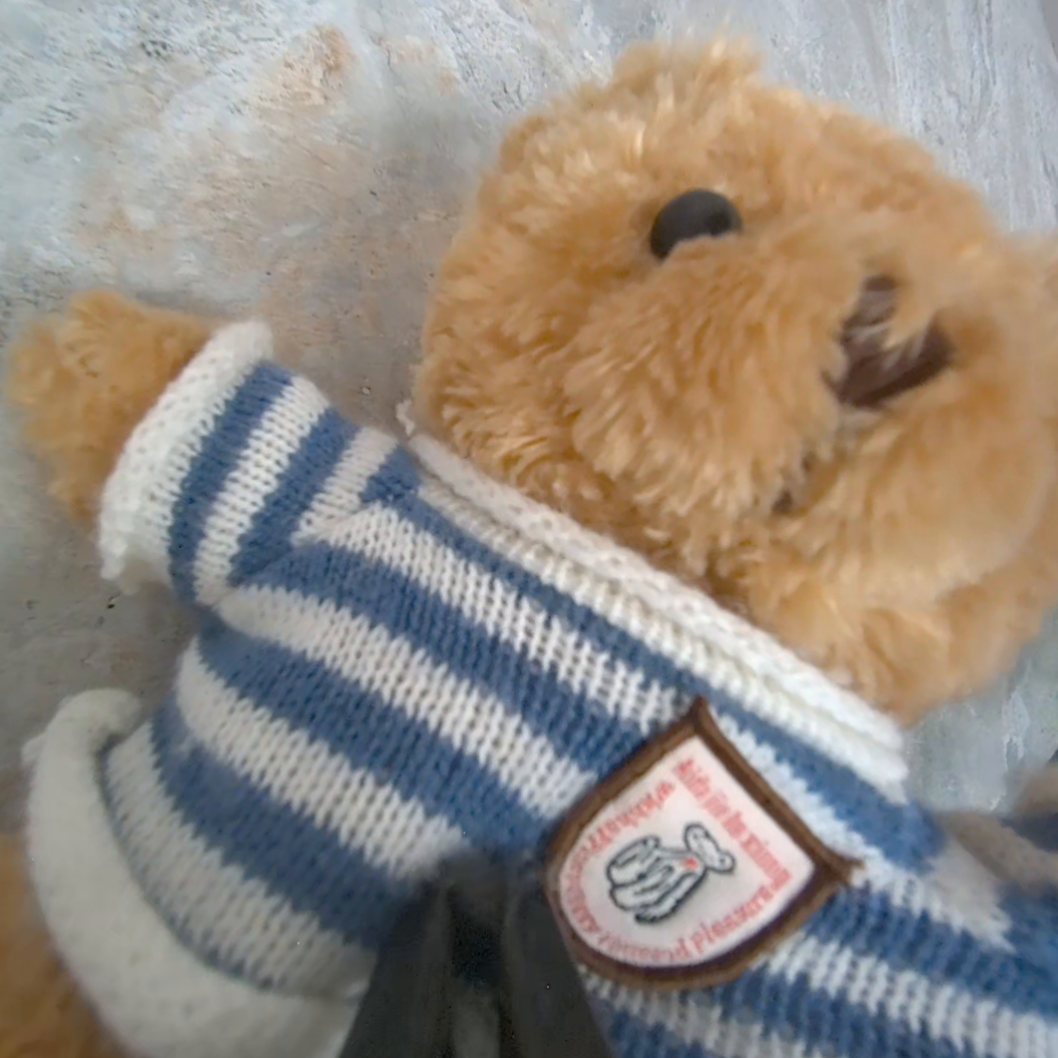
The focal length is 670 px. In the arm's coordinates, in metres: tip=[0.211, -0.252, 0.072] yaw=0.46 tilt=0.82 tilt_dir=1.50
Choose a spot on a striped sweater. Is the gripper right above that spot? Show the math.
Striped sweater: at (427, 656)
Going straight down, the gripper lands at: (326, 815)
Offset right in the picture ≈ -0.008 m, ignoring height (the point only appears right of the landing spot because of the viewpoint)
Offset up in the picture ≈ 0.032 m
Picture right, in the arm's axes = (cos(yaw), sin(yaw)) = (cos(0.46), sin(0.46)) = (0.896, 0.444)
Picture up, in the arm's axes = (-sin(yaw), cos(yaw)) = (-0.444, 0.896)
Move = offset right × picture right + offset up × picture up = -0.008 × (0.896, 0.444) + 0.032 × (-0.444, 0.896) = (-0.021, 0.025) m
Goal = tip + move = (0.211, -0.252) + (-0.021, 0.025) = (0.190, -0.227) m
Distance to move = √((-0.021)² + 0.025²) = 0.033 m
Lined up (within 0.02 m)? 0.033 ≥ 0.02, so no
